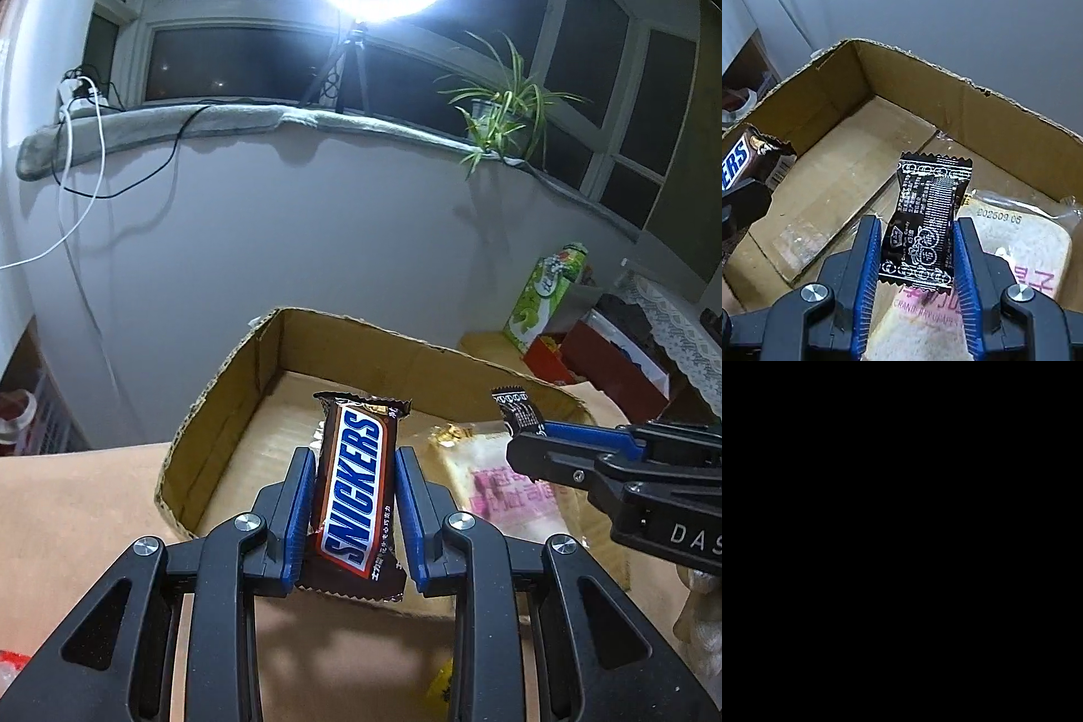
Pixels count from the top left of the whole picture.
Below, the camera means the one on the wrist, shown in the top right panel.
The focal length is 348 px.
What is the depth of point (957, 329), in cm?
14.4
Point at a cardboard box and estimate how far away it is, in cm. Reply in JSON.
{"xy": [1023, 116], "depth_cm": 18.4}
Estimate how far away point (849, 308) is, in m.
0.074
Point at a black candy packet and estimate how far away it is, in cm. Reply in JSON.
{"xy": [930, 217], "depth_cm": 11.9}
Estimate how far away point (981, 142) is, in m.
0.230
